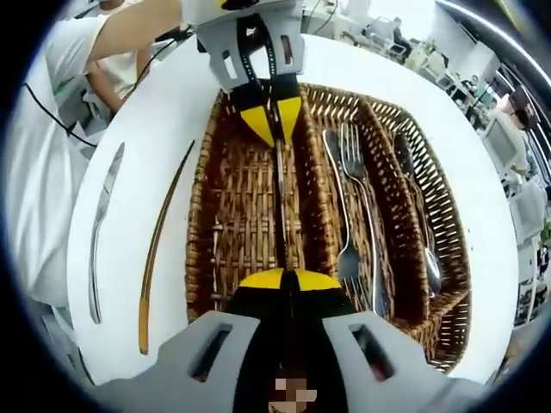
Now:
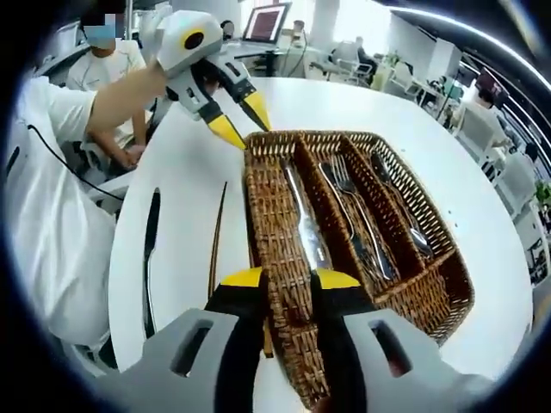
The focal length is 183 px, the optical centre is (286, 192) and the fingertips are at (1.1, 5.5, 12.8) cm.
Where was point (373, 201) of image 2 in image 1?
[386, 200]
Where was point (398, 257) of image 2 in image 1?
[398, 285]
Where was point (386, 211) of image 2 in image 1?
[400, 217]
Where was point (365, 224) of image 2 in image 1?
[368, 231]
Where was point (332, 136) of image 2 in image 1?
[348, 98]
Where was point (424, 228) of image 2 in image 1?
[441, 250]
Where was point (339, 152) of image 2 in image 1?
[354, 122]
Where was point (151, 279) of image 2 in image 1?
[97, 255]
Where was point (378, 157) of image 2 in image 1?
[403, 140]
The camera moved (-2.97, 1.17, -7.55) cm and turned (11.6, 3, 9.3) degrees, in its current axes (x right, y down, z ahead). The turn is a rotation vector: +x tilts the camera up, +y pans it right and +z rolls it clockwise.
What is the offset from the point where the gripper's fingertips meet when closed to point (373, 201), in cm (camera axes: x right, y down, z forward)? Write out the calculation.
In image 1: (386, 200)
Lens distortion: too large to triangulate
Depth ≈ 23.6 cm
Right of the camera ≈ 12.2 cm
Down from the camera ≈ 1.3 cm
Offset = (right, down, depth) - fingertips = (12.2, 1.3, 23.6) - (1.1, 5.5, 12.8) = (11.1, -4.2, 10.8) cm
Between the fingers? no
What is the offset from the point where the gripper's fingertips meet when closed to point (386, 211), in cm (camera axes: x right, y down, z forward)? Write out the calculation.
In image 1: (400, 217)
Lens distortion: noticeable, but triangulation still works here
Corrected for the turn = (400, 217) rotated by (-11.6, -3, -9.3) degrees = (397, 236)
Shift in y = 236 - 211 = 25 px
Pixels from centre = 236 - 192 = 44 px
Depth = (focal length × move down - pixels from centre × move ahead) / shift = (183 × 1.17 - 44 × (-7.55)) / 25 = (214.11 - (-332.2)) / 25 = 546.31 / 25 = 21.9 cm
Right of the camera ≈ 13.5 cm
Down from the camera ≈ 2.5 cm
Offset = (right, down, depth) - fingertips = (13.5, 2.5, 21.9) - (1.1, 5.5, 12.8) = (12.4, -3.0, 9.1) cm
Between the fingers? no
